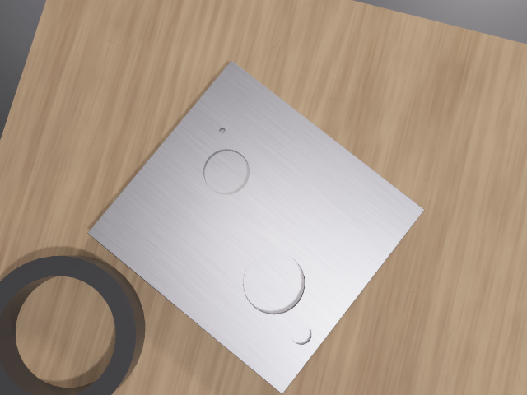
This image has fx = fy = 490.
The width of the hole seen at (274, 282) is 41 millimeters.
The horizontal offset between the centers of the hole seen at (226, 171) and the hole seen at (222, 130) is 28 millimeters.
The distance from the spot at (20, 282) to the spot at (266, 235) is 160 millimeters.
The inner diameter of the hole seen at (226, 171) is 31 millimeters.
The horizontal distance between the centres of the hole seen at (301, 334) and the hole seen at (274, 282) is 37 millimeters.
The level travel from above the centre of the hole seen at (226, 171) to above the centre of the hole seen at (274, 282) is 80 millimeters.
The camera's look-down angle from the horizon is 84°.
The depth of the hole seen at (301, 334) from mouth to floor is 4 millimeters.
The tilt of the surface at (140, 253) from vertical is 90°.
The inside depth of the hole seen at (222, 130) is 5 millimeters.
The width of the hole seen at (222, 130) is 4 millimeters.
